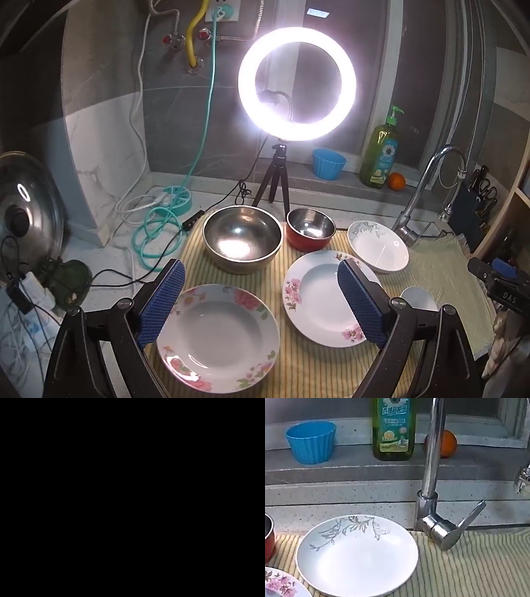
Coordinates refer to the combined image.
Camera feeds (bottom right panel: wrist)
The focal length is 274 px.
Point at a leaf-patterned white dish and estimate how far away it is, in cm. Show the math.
Location: (356, 558)
Opposite edges: (294, 557), (418, 557)
Size in the image = 418 - 294 = 124 px
True size ≈ 18.0 cm
Depth = focal length · true size / size in the image = 274 · 18.0 / 124 = 39.8 cm
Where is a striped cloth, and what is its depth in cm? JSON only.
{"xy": [473, 596], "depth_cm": 36.0}
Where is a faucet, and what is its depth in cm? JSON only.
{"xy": [435, 430], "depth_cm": 36.5}
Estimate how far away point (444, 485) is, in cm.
58.6
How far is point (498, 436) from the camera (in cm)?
64.8
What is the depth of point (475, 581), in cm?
38.0
